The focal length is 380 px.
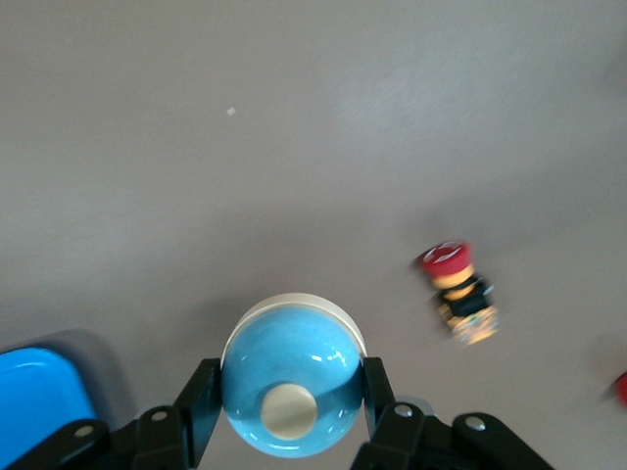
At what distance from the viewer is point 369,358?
0.152 metres

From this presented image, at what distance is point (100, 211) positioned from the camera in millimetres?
315

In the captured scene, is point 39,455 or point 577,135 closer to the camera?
point 39,455

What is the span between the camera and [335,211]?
0.314 m

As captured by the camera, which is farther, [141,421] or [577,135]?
[577,135]

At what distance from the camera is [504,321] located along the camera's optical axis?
12.91 inches

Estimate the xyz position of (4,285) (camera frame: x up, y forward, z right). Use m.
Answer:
(-0.042, 0.325, -0.269)

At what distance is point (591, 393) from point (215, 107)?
41.1 cm

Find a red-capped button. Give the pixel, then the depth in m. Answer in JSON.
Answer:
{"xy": [458, 286], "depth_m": 0.295}

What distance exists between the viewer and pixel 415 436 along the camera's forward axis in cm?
10.2

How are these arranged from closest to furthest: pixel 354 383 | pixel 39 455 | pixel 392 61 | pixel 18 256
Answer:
1. pixel 39 455
2. pixel 354 383
3. pixel 392 61
4. pixel 18 256

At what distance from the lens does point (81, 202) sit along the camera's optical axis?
314mm

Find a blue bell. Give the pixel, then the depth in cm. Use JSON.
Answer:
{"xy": [291, 391], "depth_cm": 13.1}

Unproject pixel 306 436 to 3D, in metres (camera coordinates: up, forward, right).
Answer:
(-0.072, 0.135, -0.003)

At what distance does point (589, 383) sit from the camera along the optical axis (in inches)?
13.24

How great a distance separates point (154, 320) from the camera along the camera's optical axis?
330 mm

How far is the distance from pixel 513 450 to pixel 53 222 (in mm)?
357

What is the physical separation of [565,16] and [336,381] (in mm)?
325

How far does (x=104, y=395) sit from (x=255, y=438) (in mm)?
273
